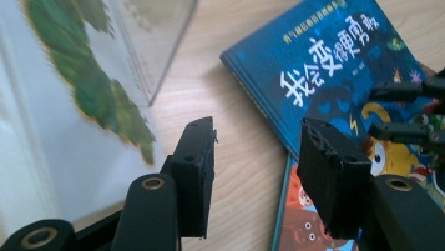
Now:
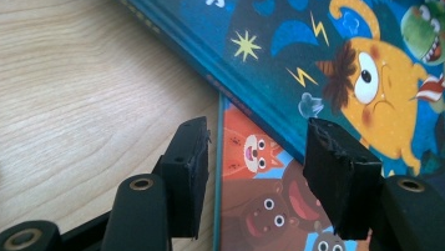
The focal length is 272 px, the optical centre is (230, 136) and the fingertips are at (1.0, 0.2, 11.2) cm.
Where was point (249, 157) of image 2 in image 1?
[301, 196]
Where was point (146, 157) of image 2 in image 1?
[242, 184]
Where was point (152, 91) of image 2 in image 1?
[250, 145]
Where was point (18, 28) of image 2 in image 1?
[188, 98]
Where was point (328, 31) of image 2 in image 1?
[358, 127]
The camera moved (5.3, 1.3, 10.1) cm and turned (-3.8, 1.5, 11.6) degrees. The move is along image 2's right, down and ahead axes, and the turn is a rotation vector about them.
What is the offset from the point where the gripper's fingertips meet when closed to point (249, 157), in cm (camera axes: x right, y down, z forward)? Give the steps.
In image 1: (301, 196)
Lens distortion: small
Corrected for the turn = (301, 196) rotated by (3.8, -1.5, -11.6) degrees = (301, 163)
Disparity in x = 301 - 249 = 52 px
Pixels from centre = 301 - 230 = 71 px
Depth = (focal length * move right - pixels from centre * move ahead) / disparity = (272 * 5.3 - 71 * 10.1) / 52 = (1441.6 - 717.1) / 52 = 724.5 / 52 = 13.9 cm
Right of the camera = (x - centre x) * depth / focal length = (249 - 230) * 13.9 / 272 = 1.0 cm
Down from the camera = (y - centre y) * depth / focal length = (157 - 136) * 13.9 / 272 = 1.1 cm
Offset = (right, down, depth) - fingertips = (1.0, 1.1, 13.9) - (1.0, 0.2, 11.2) = (0.0, 0.9, 2.7) cm
Between the fingers? no
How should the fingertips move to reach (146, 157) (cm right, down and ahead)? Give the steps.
In image 1: (242, 184)
Lens distortion: small
Corrected for the turn = (242, 184) rotated by (3.8, -1.5, -11.6) degrees = (242, 163)
Disparity in x = 242 - 146 = 96 px
Pixels from centre = 242 - 230 = 12 px
Depth = (focal length * move right - pixels from centre * move ahead) / disparity = (272 * 5.3 - 12 * 10.1) / 96 = (1441.6 - 121.2) / 96 = 1320.4 / 96 = 13.8 cm
Right of the camera = (x - centre x) * depth / focal length = (146 - 230) * 13.8 / 272 = -4.3 cm
Down from the camera = (y - centre y) * depth / focal length = (157 - 136) * 13.8 / 272 = 1.1 cm
Offset = (right, down, depth) - fingertips = (-4.3, 1.1, 13.8) - (1.0, 0.2, 11.2) = (-5.3, 0.9, 2.6) cm
Between the fingers? no
